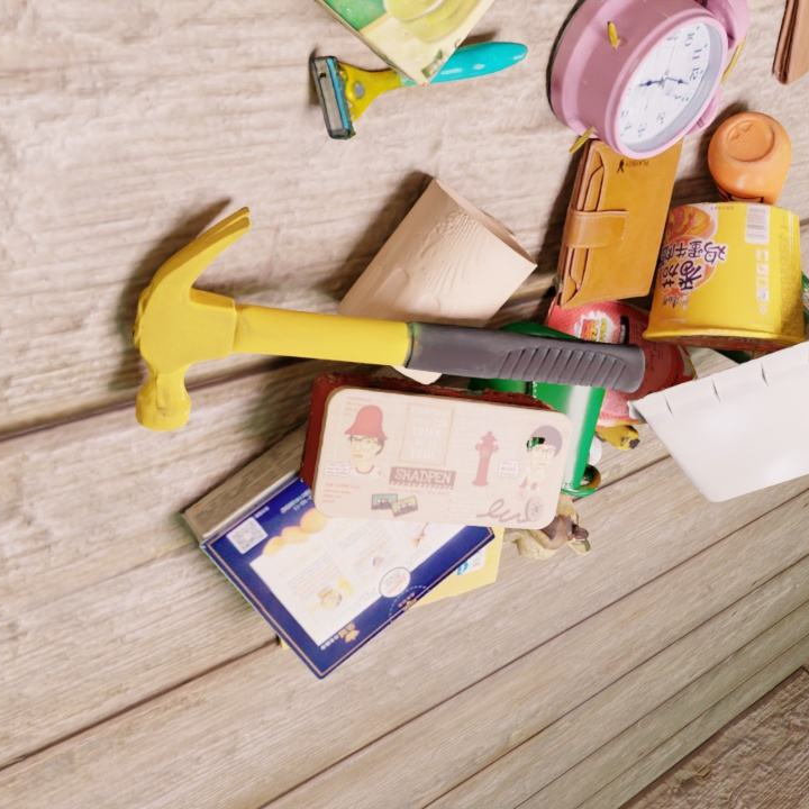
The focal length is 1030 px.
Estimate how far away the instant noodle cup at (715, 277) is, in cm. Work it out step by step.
Opposite edges: (654, 280), (802, 280)
Real span ≈ 12.3 cm
Apparent span = 802 - 654 = 148 px
Depth = focal length * real span / apparent span = 1030 * 12.3 / 148 = 85.6 cm
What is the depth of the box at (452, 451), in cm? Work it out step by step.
Opposite edges: (305, 441), (564, 470)
Real span ≈ 17.7 cm
Apparent span = sqrt((564 - 305)^2 + (470 - 441)^2) = 261 px
Depth = focal length * real span / apparent span = 1030 * 17.7 / 261 = 69.9 cm
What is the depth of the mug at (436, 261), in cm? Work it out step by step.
Opposite edges: (444, 182), (346, 315)
Real span ≈ 10.9 cm
Apparent span = sqrt((444 - 346)^2 + (315 - 182)^2) = 165 px
Depth = focal length * real span / apparent span = 1030 * 10.9 / 165 = 68.0 cm
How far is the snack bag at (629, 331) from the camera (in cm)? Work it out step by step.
Opposite edges: (556, 297), (620, 425)
Real span ≈ 12.7 cm
Apparent span = sqrt((620 - 556)^2 + (425 - 297)^2) = 143 px
Depth = focal length * real span / apparent span = 1030 * 12.7 / 143 = 91.5 cm
